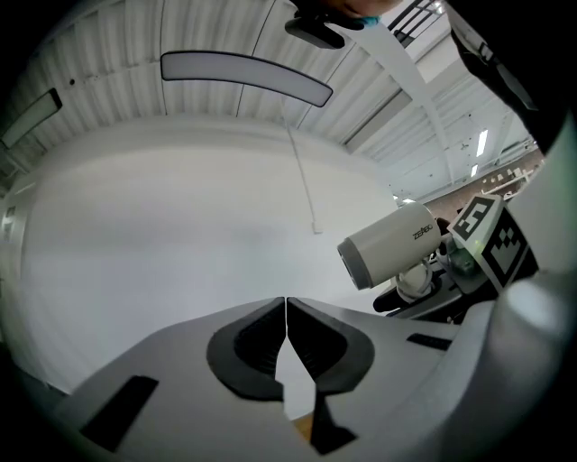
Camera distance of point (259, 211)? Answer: around 88 cm
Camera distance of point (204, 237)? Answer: around 71 cm
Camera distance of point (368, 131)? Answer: around 131 cm
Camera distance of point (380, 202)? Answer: around 146 cm
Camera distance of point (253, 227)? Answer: around 83 cm
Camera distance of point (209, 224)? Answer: around 74 cm
